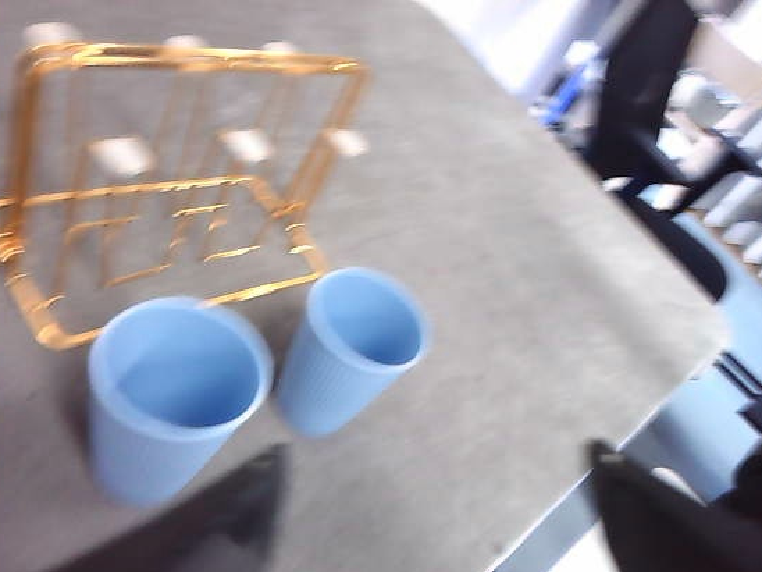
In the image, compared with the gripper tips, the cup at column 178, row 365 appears higher.
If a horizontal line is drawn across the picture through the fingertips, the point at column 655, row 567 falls below it.
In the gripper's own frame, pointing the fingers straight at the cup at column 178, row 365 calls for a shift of 15.2 centimeters to the left and 7.5 centimeters down.
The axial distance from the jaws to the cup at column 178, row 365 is 22.7 centimeters.
